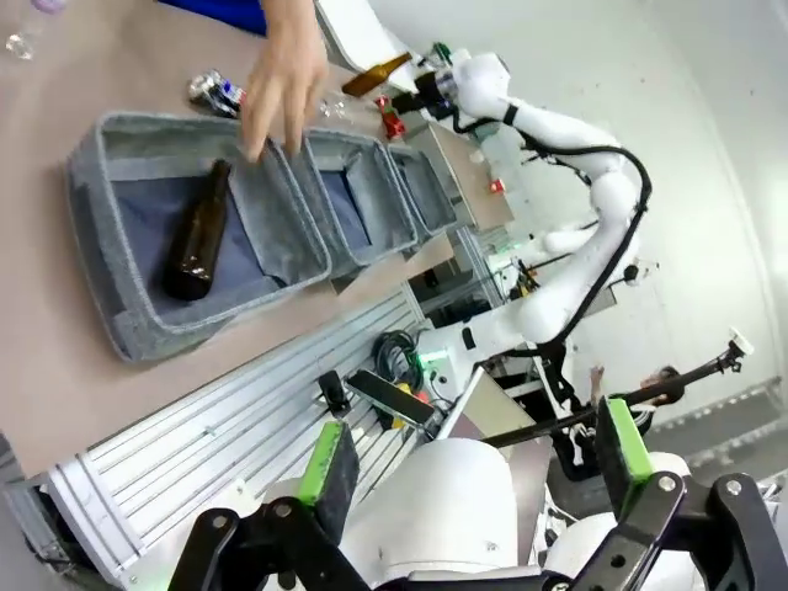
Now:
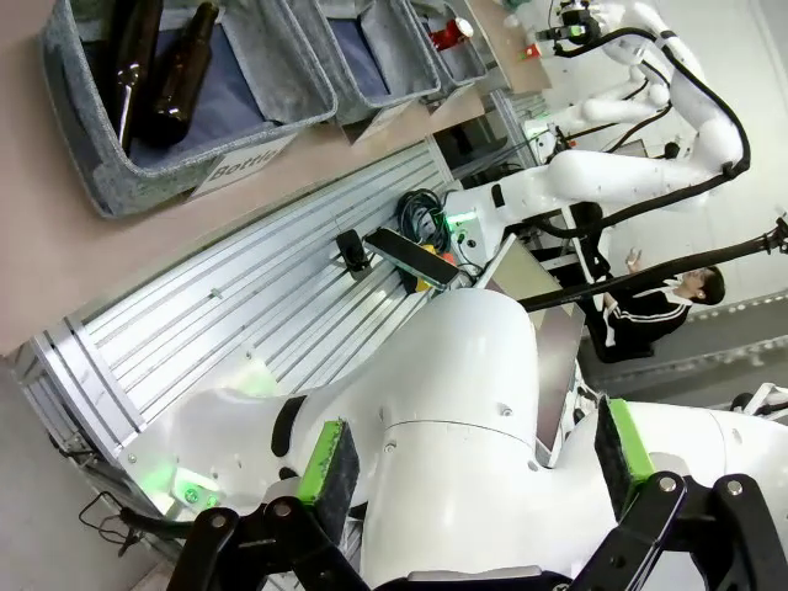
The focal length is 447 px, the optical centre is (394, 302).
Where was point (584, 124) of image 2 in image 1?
[544, 256]
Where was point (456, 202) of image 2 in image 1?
[428, 341]
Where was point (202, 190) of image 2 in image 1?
[211, 339]
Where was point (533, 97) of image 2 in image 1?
[497, 231]
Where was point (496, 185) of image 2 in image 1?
[466, 328]
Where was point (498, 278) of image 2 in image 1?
[468, 412]
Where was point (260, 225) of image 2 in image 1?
[250, 367]
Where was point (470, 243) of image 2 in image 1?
[442, 379]
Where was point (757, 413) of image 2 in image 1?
hidden
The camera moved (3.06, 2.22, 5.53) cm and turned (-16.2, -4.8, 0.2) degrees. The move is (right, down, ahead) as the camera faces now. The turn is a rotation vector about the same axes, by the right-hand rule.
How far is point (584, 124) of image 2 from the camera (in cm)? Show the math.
In image 1: (544, 256)
Lens distortion: too large to triangulate
Depth by eye ≈ 180.3 cm
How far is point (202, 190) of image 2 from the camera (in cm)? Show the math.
In image 1: (211, 339)
Lens distortion: too large to triangulate
Depth by eye ≈ 40.2 cm
